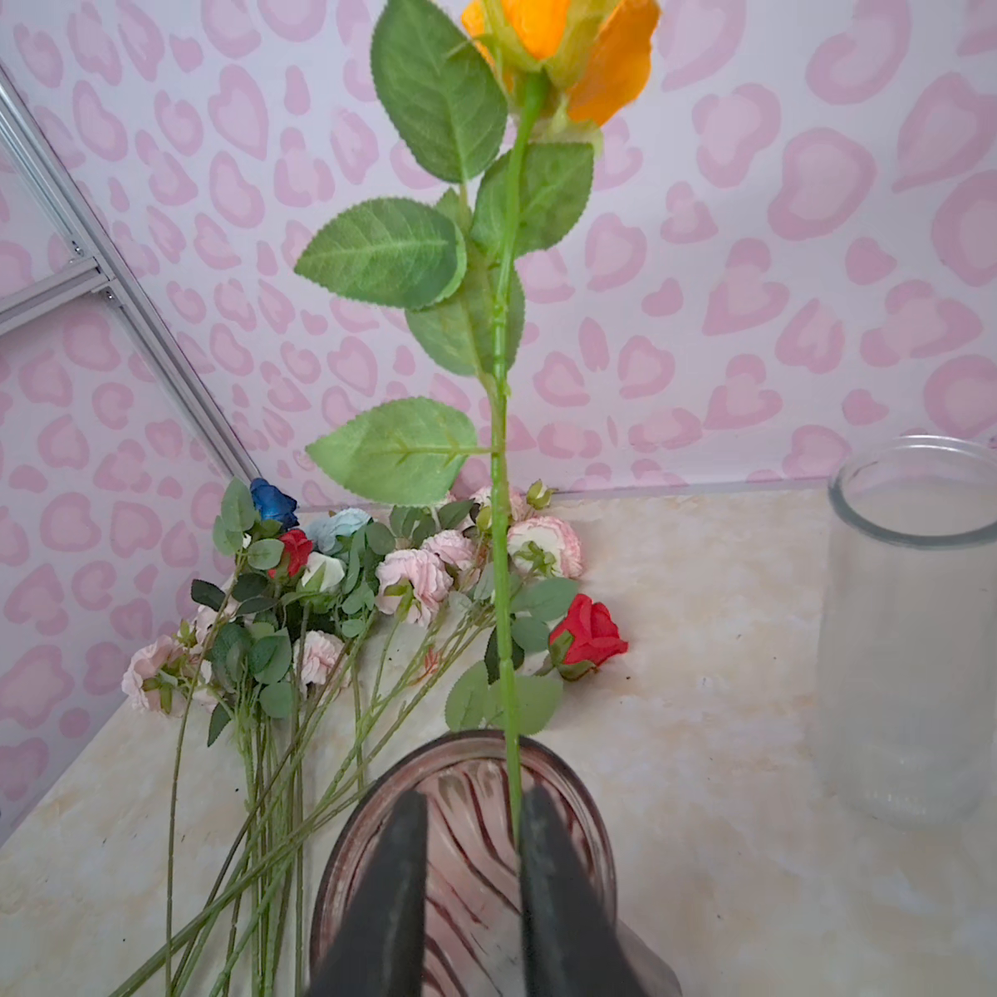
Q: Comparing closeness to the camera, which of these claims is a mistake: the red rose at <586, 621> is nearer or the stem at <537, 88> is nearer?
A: the red rose is nearer
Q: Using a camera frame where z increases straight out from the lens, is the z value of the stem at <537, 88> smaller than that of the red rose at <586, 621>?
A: yes
